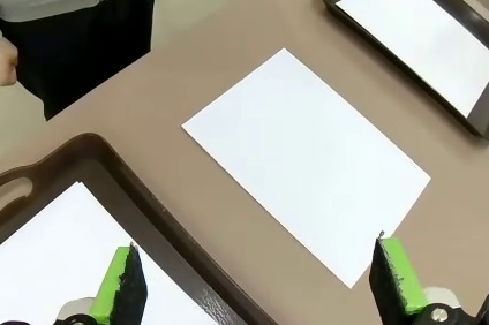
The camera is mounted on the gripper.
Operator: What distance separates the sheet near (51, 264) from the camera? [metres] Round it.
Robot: In camera coordinates, the sheet near (51, 264) has a depth of 0.41 metres.
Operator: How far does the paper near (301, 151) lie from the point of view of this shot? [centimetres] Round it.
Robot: The estimated depth of the paper near (301, 151) from the camera is 55 centimetres.
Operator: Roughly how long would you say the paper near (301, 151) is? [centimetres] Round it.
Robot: At full length, the paper near (301, 151) measures close to 29 centimetres.
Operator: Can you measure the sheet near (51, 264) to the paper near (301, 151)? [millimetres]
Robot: The direct distance between the sheet near (51, 264) and the paper near (301, 151) works out to 343 millimetres.
